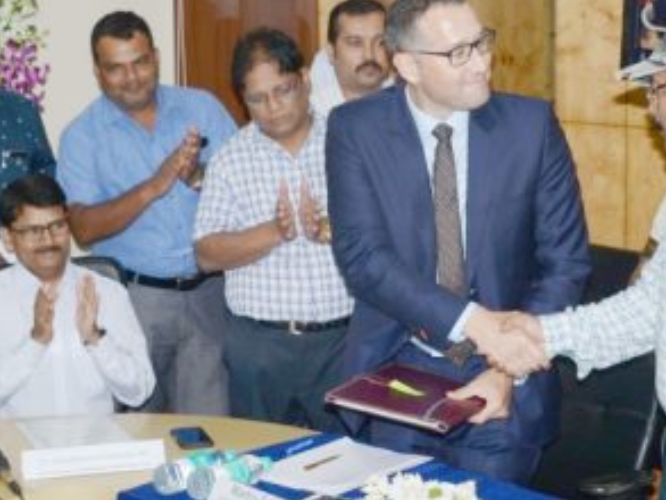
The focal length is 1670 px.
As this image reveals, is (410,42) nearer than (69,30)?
Yes

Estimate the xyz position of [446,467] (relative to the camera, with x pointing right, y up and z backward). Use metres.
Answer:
(0.24, -0.46, -3.56)

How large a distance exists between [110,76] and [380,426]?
1767 millimetres

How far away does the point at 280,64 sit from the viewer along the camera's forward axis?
4740mm

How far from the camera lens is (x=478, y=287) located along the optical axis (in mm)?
3807

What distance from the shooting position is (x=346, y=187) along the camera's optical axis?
12.7 ft

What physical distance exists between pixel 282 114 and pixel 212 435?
1.14m

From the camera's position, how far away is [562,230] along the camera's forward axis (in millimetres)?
3883

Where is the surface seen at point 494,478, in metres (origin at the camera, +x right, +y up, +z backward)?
(0.36, -0.51, -3.71)

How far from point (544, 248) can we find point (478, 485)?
72cm

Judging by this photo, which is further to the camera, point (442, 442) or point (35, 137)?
point (35, 137)

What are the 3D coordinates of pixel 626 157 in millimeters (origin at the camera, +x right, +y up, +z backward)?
(1030, 323, -5871)

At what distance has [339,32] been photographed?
5.16 meters

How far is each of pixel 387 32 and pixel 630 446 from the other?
3.88 ft

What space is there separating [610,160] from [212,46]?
66.6 inches

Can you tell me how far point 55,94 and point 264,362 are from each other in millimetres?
1862

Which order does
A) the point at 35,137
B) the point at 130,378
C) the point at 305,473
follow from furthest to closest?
1. the point at 35,137
2. the point at 130,378
3. the point at 305,473

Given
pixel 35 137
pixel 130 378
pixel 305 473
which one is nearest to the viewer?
pixel 305 473

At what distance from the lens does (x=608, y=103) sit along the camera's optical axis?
19.3 ft

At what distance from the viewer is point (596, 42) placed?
5915 millimetres

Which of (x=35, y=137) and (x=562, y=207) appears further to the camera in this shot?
(x=35, y=137)

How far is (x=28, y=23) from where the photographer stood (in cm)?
606

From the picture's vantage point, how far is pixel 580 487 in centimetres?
373
